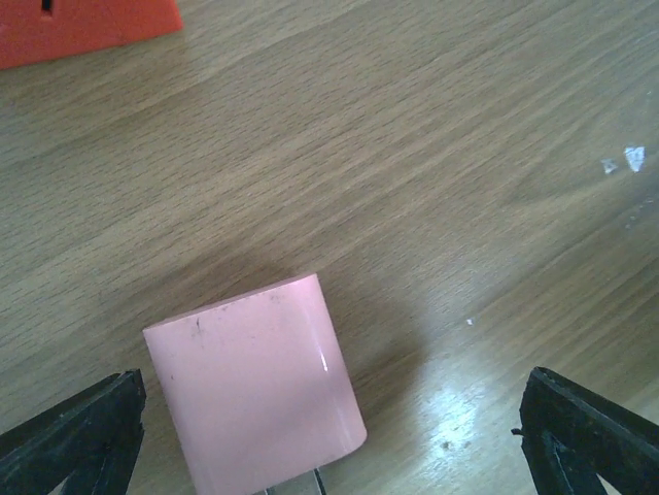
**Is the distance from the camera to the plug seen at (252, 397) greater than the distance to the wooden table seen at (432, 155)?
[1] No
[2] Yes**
1

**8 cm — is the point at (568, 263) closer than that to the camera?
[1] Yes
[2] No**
2

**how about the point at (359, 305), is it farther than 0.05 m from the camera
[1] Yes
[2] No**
1

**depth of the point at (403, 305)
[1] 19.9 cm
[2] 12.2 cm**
2

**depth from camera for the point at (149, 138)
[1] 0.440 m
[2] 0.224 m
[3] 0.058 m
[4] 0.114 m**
4

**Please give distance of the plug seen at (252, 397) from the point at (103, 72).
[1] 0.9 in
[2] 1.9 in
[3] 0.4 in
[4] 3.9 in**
4

